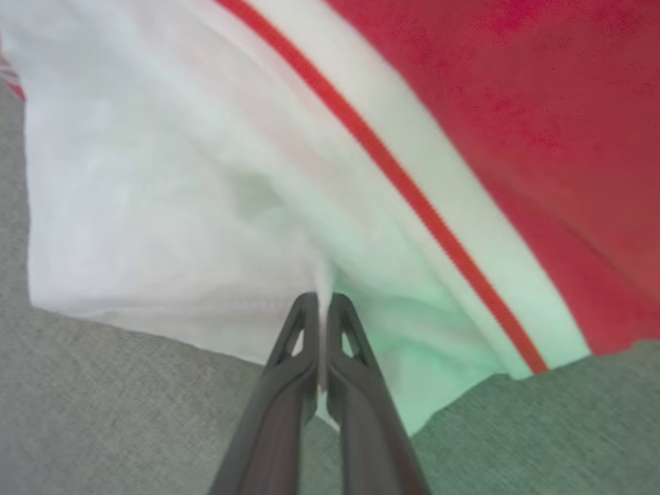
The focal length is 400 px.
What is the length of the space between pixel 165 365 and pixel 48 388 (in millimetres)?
42

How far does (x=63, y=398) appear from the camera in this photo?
12.3 centimetres

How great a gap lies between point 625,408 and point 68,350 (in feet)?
0.525

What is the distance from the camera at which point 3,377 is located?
0.415 ft

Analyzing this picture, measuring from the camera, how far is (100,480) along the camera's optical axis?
4.87 inches

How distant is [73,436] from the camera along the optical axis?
0.404 ft

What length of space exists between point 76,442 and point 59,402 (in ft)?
0.044

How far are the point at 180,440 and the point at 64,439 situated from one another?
41mm

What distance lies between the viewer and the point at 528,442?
0.349ft

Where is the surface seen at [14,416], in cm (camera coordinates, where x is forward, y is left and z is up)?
(12.7, 10.5, -5.6)

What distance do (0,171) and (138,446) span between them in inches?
3.94

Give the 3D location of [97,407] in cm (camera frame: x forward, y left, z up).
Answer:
(12.1, 7.2, -5.0)

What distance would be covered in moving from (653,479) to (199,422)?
0.123 meters

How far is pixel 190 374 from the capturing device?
0.117 meters

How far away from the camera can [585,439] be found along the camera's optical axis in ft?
0.345

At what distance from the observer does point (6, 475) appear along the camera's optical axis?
0.430 ft

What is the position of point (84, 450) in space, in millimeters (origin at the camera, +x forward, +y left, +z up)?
(123, 78, -64)

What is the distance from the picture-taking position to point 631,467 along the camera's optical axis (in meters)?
0.104
